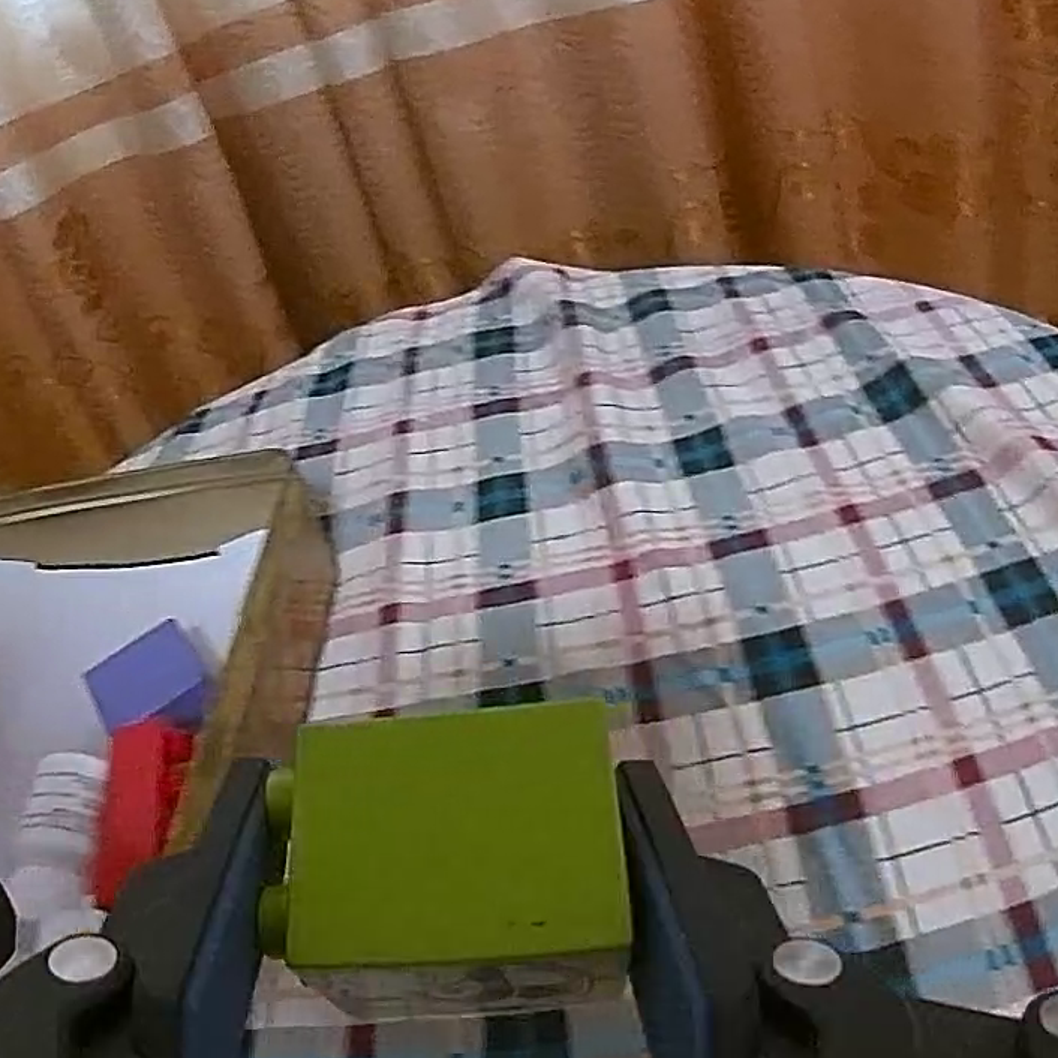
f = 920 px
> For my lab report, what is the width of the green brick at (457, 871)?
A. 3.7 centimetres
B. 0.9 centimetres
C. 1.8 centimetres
A
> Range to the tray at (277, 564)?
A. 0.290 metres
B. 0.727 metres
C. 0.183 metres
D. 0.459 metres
A
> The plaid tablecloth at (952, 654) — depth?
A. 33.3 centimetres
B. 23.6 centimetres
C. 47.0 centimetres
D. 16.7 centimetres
B
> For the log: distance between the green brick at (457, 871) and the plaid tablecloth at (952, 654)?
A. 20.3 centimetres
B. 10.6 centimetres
A
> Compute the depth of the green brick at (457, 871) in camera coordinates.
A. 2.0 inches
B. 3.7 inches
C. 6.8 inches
B
